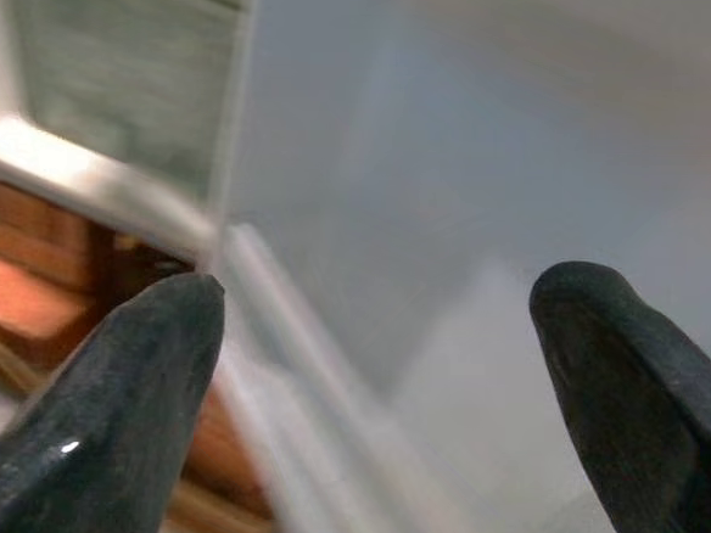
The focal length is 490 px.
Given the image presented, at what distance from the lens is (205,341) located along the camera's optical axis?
89 mm

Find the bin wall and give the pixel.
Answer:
[423, 218]

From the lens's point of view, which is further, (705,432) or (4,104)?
(4,104)

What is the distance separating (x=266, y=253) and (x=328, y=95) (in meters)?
0.111

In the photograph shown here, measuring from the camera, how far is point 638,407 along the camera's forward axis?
0.227ft

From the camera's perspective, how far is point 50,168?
0.585 metres

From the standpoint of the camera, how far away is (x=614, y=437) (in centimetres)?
7.6

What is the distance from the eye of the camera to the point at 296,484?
0.330 m

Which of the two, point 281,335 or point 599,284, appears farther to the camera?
point 281,335

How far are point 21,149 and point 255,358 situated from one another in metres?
0.468

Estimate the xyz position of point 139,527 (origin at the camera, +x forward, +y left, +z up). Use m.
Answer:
(0.069, 0.030, -0.037)

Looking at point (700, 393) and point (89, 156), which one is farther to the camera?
point (89, 156)

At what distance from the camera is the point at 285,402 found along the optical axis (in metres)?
0.337

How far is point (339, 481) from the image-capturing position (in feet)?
1.026

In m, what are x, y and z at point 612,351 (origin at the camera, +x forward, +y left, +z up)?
(0.074, -0.038, -0.013)

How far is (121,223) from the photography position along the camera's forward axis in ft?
1.866

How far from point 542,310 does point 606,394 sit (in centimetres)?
2.2

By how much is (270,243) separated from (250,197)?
0.036 meters
